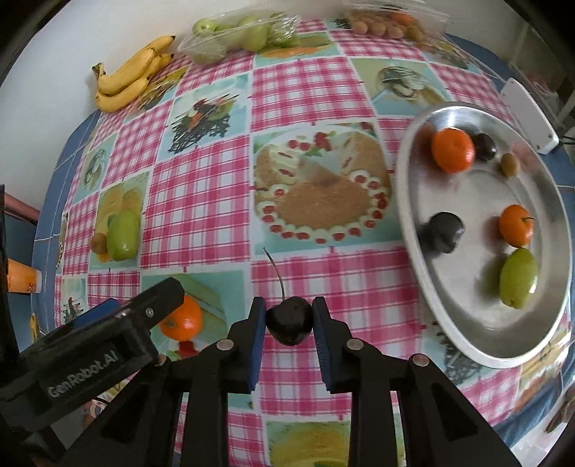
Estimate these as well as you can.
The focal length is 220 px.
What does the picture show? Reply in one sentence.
Your gripper is pinching a dark round item with a thin stem over a pink-checked, fruit-print tablecloth, with a metal bowl of small fruit-like items on the right and more fruit-like items around the table.
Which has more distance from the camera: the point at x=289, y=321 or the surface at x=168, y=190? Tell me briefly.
My answer is the surface at x=168, y=190.
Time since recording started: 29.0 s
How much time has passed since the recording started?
29.0 seconds
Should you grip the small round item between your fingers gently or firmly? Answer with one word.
Gently
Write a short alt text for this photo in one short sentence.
A robot gripper holds a small dark round object above a patterned tablecloth.
